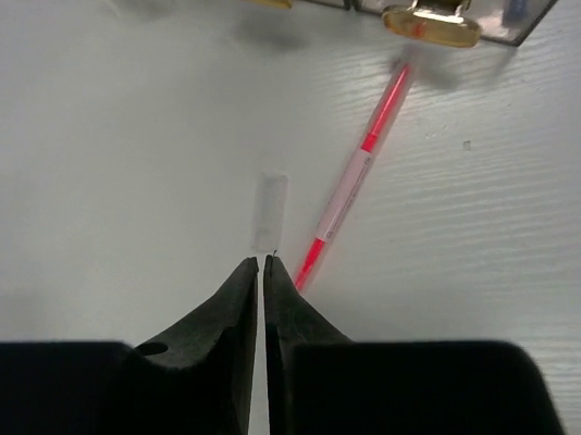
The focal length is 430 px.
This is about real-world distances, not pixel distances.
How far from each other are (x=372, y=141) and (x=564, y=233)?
0.095 meters

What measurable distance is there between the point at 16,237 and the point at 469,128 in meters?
0.276

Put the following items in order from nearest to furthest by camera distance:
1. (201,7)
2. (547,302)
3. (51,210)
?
(547,302)
(201,7)
(51,210)

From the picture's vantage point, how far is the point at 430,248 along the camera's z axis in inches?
8.25

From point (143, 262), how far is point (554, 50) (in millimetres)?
235

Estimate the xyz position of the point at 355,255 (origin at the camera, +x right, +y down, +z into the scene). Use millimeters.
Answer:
(32, 19, 219)

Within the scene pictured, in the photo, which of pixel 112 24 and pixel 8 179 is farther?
pixel 8 179

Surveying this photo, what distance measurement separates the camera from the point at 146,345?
0.073m

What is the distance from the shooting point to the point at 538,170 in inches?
7.74

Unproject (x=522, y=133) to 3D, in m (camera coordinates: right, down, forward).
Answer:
(0.106, -0.038, 0.197)

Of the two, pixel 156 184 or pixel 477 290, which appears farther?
pixel 156 184

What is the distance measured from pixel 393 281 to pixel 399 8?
123 millimetres

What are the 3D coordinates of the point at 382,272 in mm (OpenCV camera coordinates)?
(46, 27, 216)

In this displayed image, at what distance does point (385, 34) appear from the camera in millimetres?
210

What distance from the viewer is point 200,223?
239 mm

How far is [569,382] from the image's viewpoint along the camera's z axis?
198mm

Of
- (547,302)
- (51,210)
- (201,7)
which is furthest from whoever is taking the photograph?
(51,210)

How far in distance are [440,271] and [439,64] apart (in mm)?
99

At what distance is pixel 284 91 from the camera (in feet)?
0.734

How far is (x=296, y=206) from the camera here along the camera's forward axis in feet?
0.738

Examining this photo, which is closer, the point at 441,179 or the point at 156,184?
the point at 441,179

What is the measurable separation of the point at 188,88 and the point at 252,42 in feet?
0.143

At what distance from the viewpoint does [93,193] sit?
0.255m
